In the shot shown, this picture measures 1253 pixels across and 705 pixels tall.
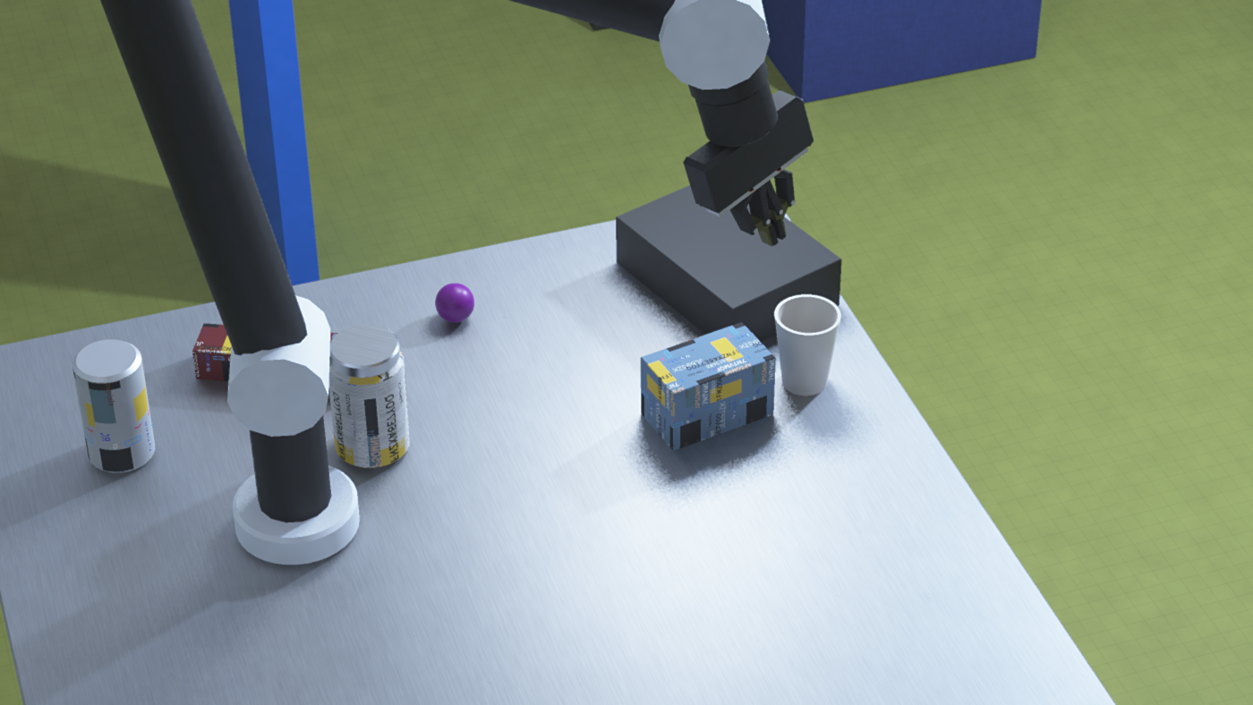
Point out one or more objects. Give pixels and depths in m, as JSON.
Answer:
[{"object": "cup", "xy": [806, 342], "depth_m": 2.644}, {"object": "box", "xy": [707, 386], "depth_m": 2.603}]

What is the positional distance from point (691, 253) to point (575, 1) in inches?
25.52

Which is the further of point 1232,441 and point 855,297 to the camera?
point 855,297

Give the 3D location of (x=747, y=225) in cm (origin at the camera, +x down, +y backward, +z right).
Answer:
(-11.2, -233.6, 10.7)

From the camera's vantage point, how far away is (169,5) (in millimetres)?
2157

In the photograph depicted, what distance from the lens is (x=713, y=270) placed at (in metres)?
2.763

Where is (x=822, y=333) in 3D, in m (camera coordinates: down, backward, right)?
(-0.019, -2.639, 0.196)

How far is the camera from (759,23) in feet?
7.168

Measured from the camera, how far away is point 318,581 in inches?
97.92

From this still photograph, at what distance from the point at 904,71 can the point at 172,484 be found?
7.847 feet

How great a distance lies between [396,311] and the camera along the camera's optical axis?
9.230 ft

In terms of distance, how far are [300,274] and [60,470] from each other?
157.6cm

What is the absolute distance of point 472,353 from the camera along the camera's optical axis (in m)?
2.756

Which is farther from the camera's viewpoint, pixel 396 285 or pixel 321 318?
pixel 396 285

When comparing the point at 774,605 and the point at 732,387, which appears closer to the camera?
the point at 774,605

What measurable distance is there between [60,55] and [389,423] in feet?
8.060

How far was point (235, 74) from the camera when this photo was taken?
187.63 inches

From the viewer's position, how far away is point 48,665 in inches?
94.64
